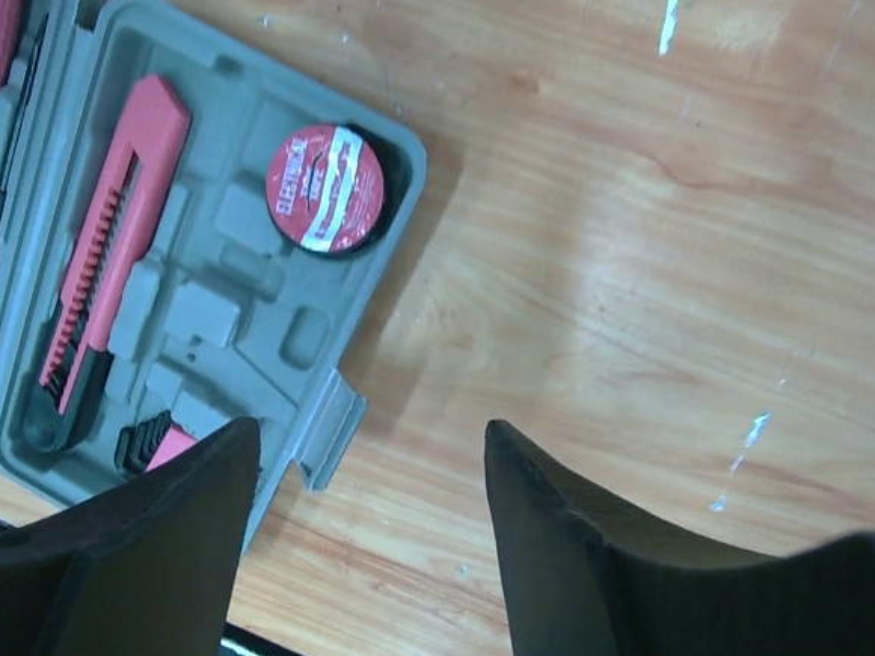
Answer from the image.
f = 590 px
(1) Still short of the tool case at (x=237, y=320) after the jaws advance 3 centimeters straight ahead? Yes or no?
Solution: Yes
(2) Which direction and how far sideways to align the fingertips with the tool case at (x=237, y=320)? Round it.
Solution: Left: 5 centimeters
